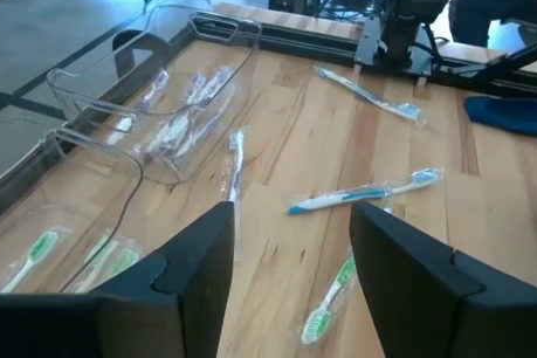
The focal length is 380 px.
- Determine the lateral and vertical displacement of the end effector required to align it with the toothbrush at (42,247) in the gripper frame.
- 0.223 metres to the left, 0.153 metres down.
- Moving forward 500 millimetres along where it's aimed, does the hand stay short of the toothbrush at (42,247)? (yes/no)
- No.
